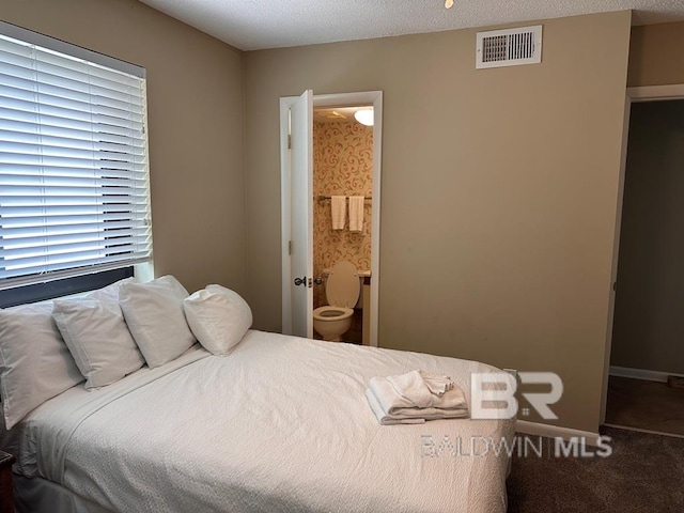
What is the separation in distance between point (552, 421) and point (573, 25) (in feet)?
7.97

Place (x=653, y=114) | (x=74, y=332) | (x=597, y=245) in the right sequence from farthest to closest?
(x=653, y=114) → (x=597, y=245) → (x=74, y=332)

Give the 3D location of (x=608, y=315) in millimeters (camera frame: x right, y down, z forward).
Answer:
(1656, 368, 2850)

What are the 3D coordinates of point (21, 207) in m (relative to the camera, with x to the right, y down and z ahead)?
(-1.39, -0.21, 1.99)

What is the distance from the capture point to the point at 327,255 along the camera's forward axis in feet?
16.4

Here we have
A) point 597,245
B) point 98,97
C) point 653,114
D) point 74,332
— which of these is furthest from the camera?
point 653,114

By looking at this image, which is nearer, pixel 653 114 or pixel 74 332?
pixel 74 332

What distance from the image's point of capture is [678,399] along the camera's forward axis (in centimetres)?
357

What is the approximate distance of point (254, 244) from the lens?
3553mm

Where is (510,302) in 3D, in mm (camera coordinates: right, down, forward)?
(1084, 299, 2955)

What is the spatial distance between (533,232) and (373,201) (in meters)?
1.05

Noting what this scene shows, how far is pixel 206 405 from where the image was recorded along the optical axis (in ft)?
6.01

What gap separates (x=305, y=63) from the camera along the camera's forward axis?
10.6 feet

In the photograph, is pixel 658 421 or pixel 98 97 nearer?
pixel 98 97

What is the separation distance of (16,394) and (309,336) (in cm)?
160

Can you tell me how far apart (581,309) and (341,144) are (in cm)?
291

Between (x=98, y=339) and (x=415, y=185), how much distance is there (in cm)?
206

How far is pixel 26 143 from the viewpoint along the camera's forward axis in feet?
6.55

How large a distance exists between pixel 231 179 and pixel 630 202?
131 inches

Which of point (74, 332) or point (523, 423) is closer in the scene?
point (74, 332)

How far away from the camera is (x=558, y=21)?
8.77 feet

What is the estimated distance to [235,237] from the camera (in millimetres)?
3428

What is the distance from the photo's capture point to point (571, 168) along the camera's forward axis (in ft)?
9.01
